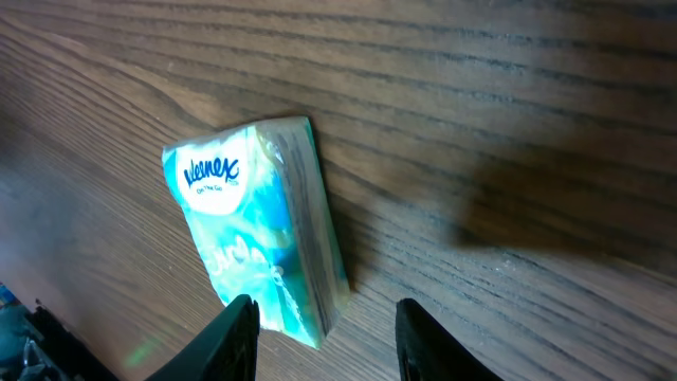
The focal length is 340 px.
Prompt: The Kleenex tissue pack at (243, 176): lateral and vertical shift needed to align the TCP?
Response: Left 1.0 inches; up 1.3 inches

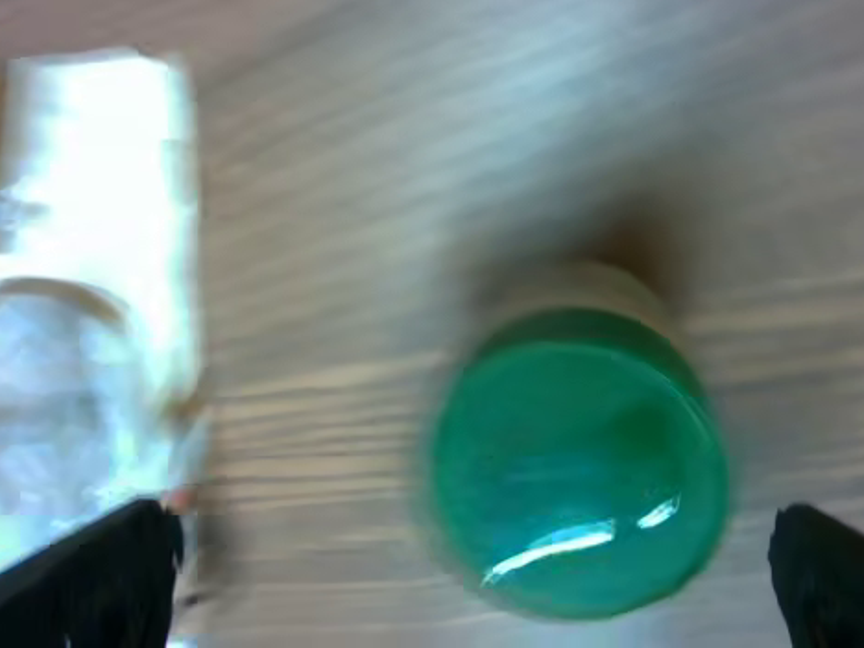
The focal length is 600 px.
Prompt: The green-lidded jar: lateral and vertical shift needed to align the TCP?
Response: Right 0.6 inches; up 0.1 inches

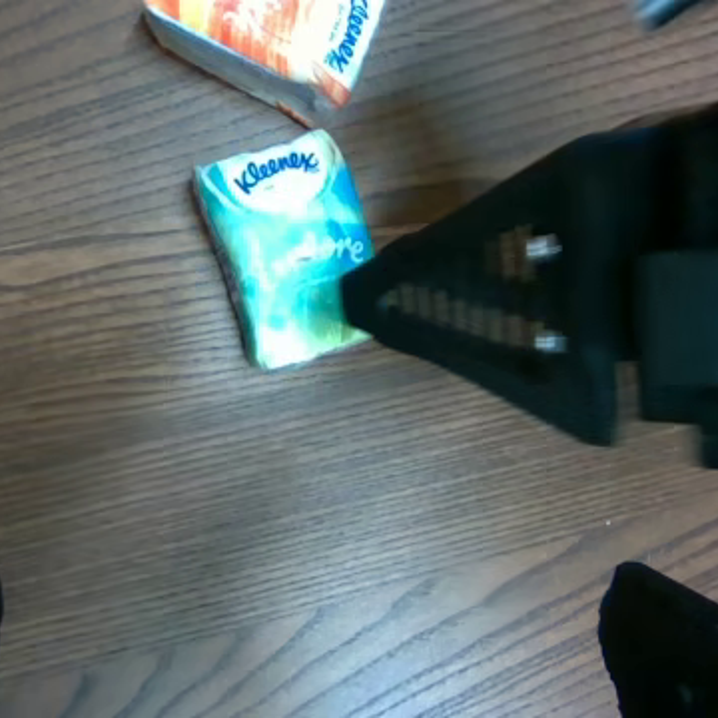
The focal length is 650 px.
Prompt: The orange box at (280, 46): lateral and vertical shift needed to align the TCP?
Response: Left 0.2 inches; up 2.8 inches

